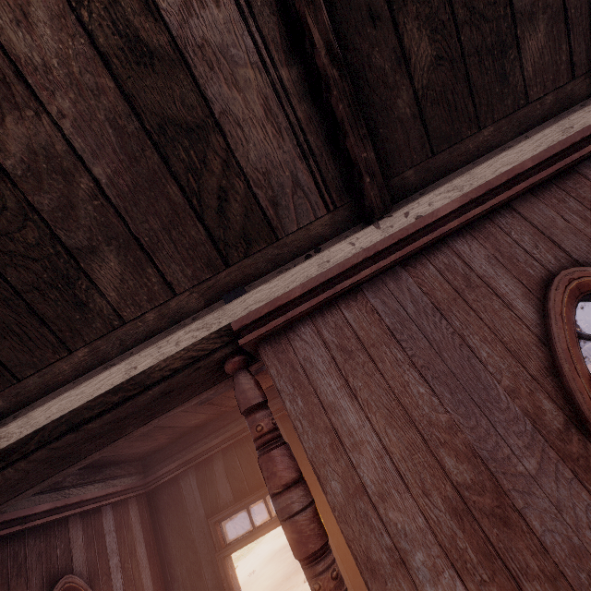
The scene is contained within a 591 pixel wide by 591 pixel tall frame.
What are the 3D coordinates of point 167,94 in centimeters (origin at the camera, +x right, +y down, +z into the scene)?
(-91, -143, 210)

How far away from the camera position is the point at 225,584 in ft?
15.9

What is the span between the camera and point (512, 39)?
245 cm

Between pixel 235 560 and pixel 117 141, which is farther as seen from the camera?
pixel 235 560

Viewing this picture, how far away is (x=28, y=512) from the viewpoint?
3697mm

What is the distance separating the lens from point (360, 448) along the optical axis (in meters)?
1.86

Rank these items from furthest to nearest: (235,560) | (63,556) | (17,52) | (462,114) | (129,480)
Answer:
1. (235,560)
2. (129,480)
3. (63,556)
4. (462,114)
5. (17,52)

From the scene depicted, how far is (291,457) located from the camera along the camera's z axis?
202 centimetres

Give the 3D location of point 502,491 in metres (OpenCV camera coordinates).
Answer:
(1.16, 1.10, 1.65)

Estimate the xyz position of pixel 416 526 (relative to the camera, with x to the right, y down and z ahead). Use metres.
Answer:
(0.68, 1.30, 1.66)

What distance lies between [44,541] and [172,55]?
5630mm

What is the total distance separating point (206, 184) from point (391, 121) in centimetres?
160

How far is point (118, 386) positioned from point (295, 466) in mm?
1450

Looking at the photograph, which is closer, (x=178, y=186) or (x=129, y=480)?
(x=178, y=186)

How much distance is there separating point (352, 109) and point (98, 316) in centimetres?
255

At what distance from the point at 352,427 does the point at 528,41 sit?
343 cm

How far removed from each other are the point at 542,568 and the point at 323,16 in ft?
11.2

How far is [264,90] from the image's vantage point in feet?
7.25

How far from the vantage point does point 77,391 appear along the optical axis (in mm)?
2297

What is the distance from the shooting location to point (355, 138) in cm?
220

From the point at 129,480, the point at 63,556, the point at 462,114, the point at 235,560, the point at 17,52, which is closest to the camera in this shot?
the point at 17,52

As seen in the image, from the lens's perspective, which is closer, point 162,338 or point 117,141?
point 117,141

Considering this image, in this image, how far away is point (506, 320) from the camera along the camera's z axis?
2.01m
